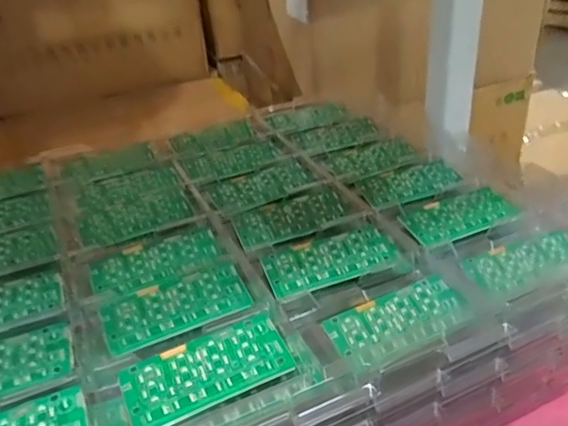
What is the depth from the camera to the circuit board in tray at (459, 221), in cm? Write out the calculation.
Opposite edges: (408, 231), (509, 201)
Physical size parallel to the image plane ~ 8.8 cm
Apparent size = sqrt((509 - 408)**2 + (231 - 201)**2) = 105 px
Focal length ~ 540 px
Depth = focal length * physical size / apparent size = 540 * 8.8 / 105 = 45.3 cm
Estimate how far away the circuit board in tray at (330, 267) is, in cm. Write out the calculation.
Opposite edges: (267, 279), (394, 242)
Physical size parallel to the image plane ~ 10.0 cm
Apparent size = sqrt((394 - 267)**2 + (279 - 242)**2) = 132 px
Depth = focal length * physical size / apparent size = 540 * 10.0 / 132 = 40.9 cm
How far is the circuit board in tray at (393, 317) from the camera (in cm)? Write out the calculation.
Opposite edges: (337, 351), (462, 298)
Physical size parallel to the image plane ~ 9.1 cm
Apparent size = sqrt((462 - 337)**2 + (351 - 298)**2) = 136 px
Depth = focal length * physical size / apparent size = 540 * 9.1 / 136 = 36.1 cm
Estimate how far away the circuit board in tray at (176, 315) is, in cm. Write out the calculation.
Opposite edges: (103, 333), (243, 282)
Physical size parallel to the image plane ~ 10.0 cm
Apparent size = sqrt((243 - 103)**2 + (333 - 282)**2) = 149 px
Depth = focal length * physical size / apparent size = 540 * 10.0 / 149 = 36.2 cm
